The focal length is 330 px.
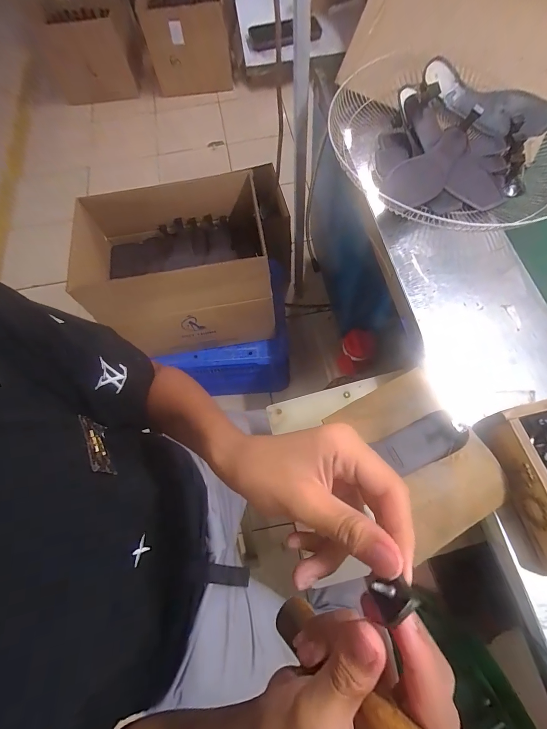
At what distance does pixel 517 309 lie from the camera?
0.49 m

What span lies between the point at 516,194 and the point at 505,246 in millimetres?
94

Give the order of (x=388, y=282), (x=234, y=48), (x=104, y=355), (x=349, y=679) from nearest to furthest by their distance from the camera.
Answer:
(x=349, y=679) < (x=104, y=355) < (x=388, y=282) < (x=234, y=48)

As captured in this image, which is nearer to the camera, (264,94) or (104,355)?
(104,355)

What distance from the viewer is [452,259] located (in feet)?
1.73

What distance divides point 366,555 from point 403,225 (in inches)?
21.14

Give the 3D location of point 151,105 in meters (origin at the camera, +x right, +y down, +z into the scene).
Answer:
(-0.736, -1.563, 1.974)

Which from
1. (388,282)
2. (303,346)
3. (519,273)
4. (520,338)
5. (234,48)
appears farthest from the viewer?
(234,48)

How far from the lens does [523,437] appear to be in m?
0.36

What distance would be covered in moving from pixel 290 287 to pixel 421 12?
2.978 ft

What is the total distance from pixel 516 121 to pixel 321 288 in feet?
2.79

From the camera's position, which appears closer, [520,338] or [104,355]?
[104,355]

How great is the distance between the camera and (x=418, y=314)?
49.8 cm

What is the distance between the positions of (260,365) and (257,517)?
0.52 meters

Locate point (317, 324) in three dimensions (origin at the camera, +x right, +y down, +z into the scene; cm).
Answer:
(19.3, -17.5, 143.9)

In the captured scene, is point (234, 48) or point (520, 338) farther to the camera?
point (234, 48)

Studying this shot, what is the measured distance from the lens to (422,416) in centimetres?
39.5

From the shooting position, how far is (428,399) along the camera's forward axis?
39.7 centimetres

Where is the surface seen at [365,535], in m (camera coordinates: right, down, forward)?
(0.048, 0.090, 0.172)

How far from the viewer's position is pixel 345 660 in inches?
6.08

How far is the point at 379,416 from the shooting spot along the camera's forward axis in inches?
15.88

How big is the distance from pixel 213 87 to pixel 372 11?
1972mm

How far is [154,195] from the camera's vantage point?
855mm
